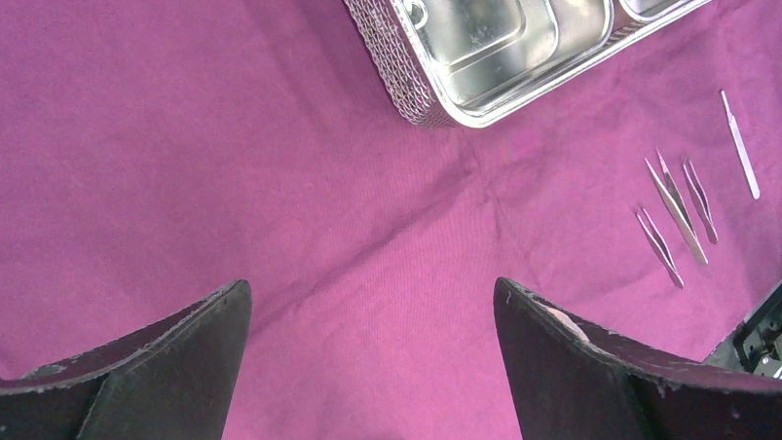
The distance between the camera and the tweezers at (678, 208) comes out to 0.40 meters.
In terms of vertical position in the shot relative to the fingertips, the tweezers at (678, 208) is further up.
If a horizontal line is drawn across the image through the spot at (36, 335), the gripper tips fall above it.
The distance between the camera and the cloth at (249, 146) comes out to 0.26 meters.
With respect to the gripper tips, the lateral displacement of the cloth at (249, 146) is 0.08 meters left.
